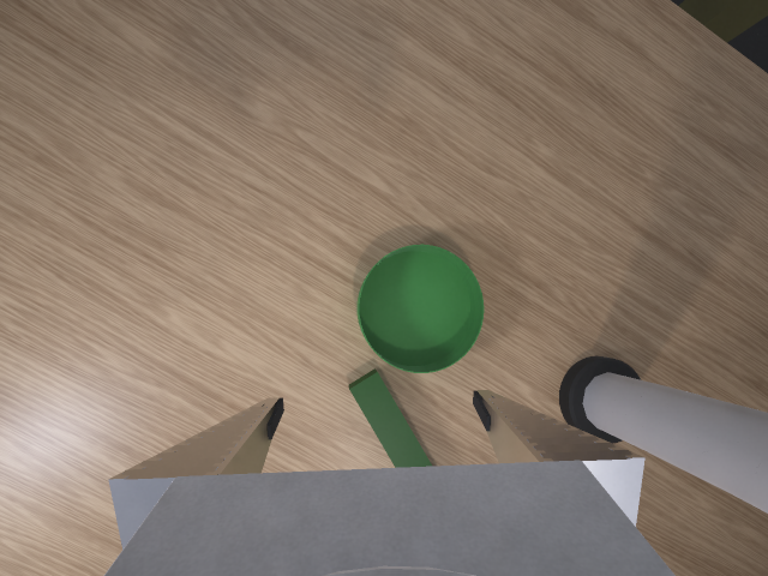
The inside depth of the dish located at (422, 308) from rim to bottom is 1.3 inches.
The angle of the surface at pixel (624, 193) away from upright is 90 deg.
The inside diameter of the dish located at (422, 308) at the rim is 4.7 inches.
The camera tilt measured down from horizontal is 82 deg.
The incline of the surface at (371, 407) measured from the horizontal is 0 deg.
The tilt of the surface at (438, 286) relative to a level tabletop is 0 deg.
